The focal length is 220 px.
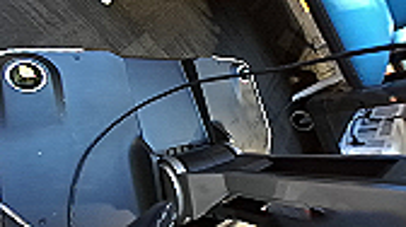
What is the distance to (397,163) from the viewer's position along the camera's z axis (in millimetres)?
219

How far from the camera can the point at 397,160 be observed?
22.1 cm

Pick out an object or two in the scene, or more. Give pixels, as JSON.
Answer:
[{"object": "blue sofa", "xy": [356, 30]}]

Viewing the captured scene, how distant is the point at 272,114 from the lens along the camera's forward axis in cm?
126.4
